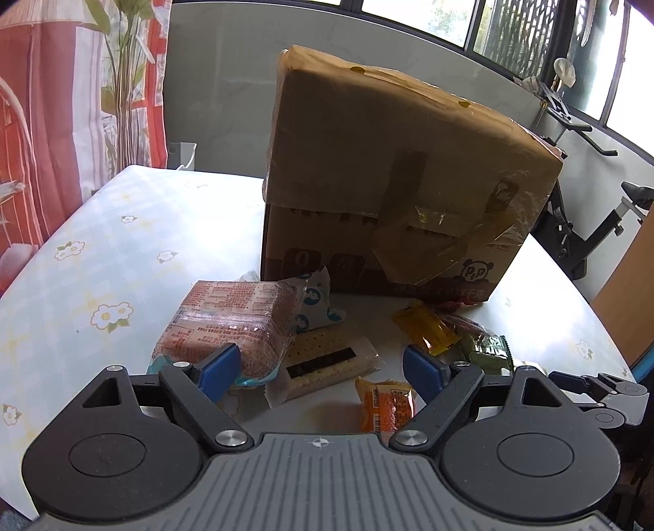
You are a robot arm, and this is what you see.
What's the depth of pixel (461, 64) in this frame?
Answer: 124.2 centimeters.
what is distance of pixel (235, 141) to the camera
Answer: 137.8 centimeters.
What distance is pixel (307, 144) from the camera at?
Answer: 22.1 centimeters.
